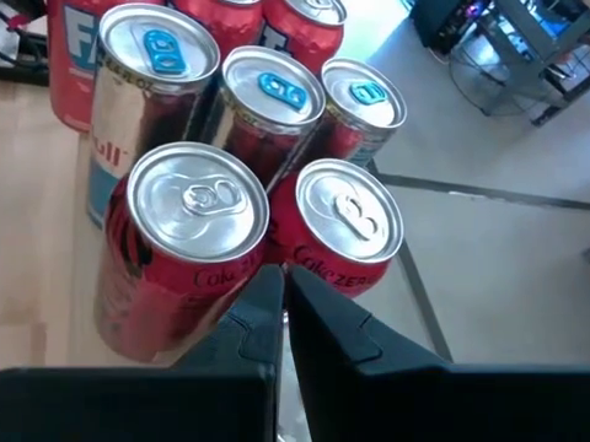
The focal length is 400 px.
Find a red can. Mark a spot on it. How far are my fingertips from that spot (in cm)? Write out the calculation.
Where the fingertips would meet: at (293, 283), depth ~ 10.9 cm
Red can: at (304, 22), depth ~ 26.1 cm
Forward = object depth - fingertip depth = 26.1 - 10.9 = 15.2 cm
Right of the fingertips ~ 2.2 cm
Down from the fingertips ~ -14.5 cm
Total distance = sqrt(forward**2 + right**2 + down**2) = sqrt(15.2**2 + 2.2**2 + (-14.5)**2) = 21.1 cm
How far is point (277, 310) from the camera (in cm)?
7.7
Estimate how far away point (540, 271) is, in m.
2.11
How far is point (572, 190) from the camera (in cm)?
275.6
